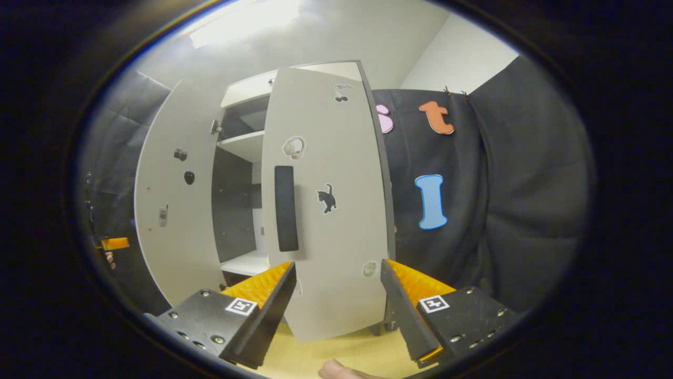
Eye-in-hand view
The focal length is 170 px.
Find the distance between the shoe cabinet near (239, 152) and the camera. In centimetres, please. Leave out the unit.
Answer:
56.3
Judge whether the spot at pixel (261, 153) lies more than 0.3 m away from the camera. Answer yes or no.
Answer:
Yes.
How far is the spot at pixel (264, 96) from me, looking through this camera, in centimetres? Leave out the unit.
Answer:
45.6
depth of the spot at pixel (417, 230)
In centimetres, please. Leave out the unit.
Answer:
81.5
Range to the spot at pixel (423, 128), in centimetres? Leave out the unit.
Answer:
83.0
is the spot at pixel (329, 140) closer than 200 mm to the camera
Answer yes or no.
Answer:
No.
